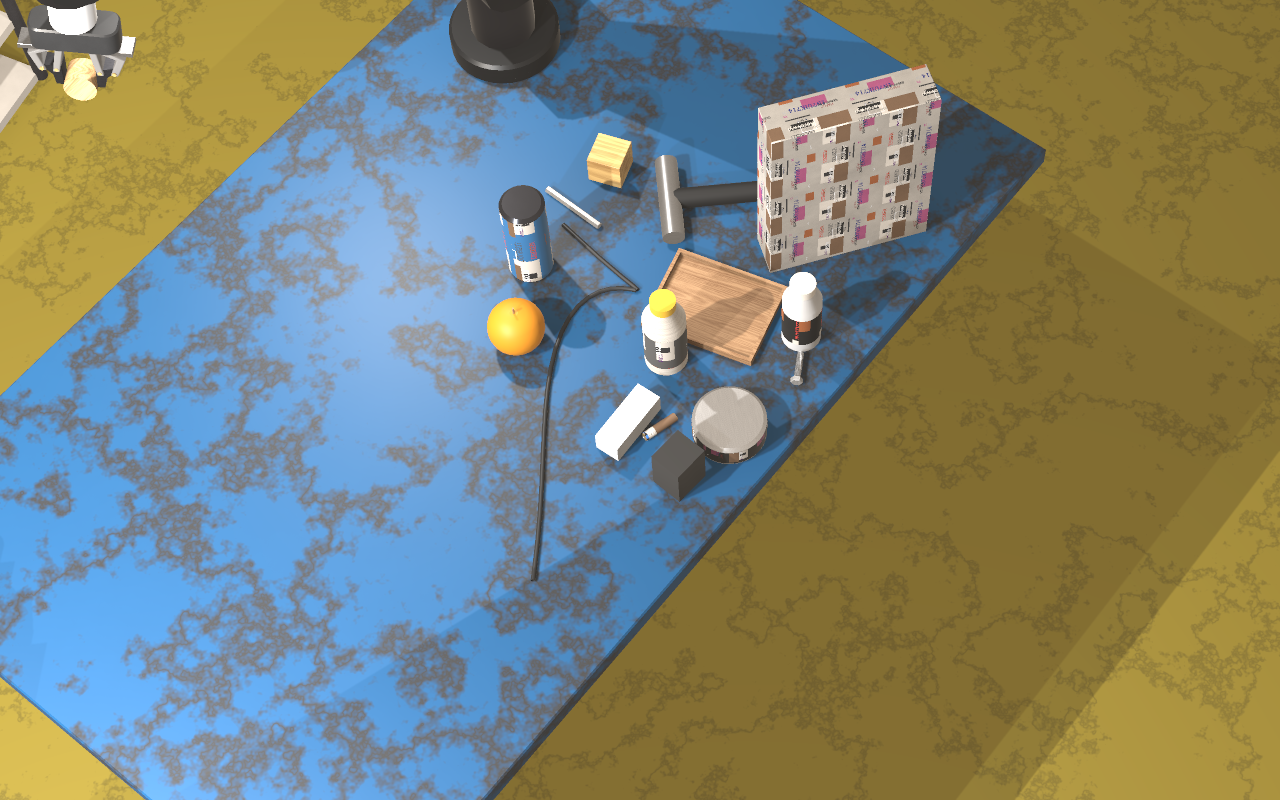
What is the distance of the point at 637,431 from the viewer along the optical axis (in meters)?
2.61

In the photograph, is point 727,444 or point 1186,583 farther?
point 1186,583

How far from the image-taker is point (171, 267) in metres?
2.76

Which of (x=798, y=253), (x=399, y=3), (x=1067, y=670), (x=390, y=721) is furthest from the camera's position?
(x=399, y=3)

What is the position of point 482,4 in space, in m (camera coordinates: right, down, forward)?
(-0.189, -0.475, 2.774)

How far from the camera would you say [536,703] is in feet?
8.11

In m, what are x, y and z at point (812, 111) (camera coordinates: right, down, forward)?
(0.187, -0.313, 2.501)

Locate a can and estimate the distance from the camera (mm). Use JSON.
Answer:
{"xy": [729, 424], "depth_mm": 2584}

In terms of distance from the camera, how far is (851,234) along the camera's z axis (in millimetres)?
2693

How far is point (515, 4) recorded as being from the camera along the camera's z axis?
9.022ft

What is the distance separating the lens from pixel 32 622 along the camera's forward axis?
2544 mm

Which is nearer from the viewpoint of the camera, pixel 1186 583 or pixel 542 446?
pixel 542 446

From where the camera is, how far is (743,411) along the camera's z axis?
2.59 metres

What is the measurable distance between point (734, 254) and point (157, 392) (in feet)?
2.27

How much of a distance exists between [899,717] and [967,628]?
17.2cm

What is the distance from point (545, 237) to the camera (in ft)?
8.73

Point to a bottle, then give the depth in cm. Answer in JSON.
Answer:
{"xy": [801, 313], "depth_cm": 259.3}

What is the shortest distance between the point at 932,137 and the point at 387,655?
0.83 meters

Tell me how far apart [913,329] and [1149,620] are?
588 mm
